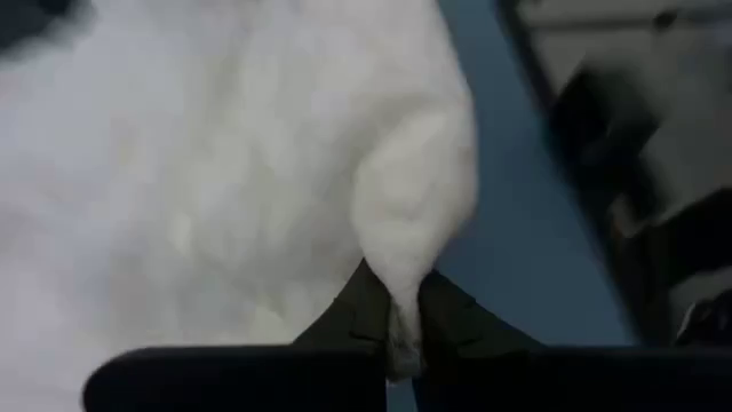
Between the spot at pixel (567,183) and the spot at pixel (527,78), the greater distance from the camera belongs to the spot at pixel (527,78).
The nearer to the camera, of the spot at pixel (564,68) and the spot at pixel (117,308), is the spot at pixel (117,308).
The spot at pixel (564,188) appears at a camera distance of 21.1 centimetres.
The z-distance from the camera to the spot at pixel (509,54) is 25.8 centimetres.
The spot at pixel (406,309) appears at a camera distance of 8.9 centimetres.
